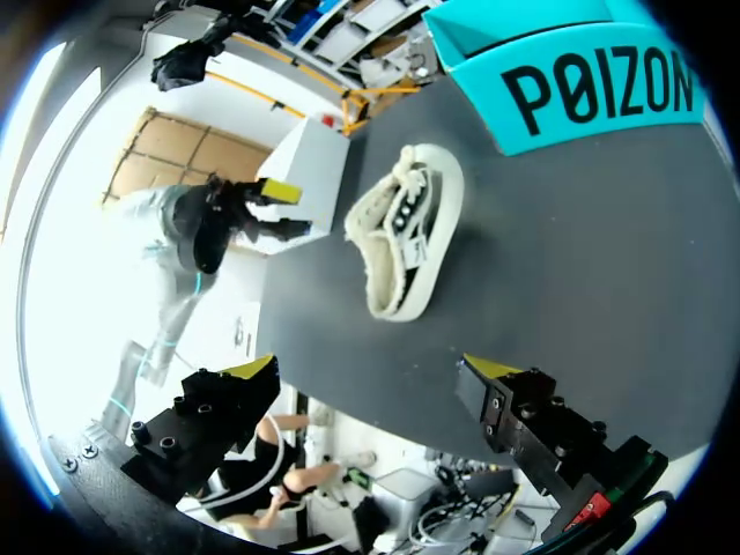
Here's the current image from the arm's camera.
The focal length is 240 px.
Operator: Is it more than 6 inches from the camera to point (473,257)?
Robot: Yes.
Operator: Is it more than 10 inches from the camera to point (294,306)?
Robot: Yes.
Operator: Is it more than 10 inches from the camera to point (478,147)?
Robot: Yes.
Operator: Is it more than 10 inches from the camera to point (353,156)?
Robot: Yes.
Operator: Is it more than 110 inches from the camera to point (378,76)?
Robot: No.
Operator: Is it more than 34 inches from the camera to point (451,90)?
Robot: No.
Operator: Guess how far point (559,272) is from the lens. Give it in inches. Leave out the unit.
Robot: 7.9
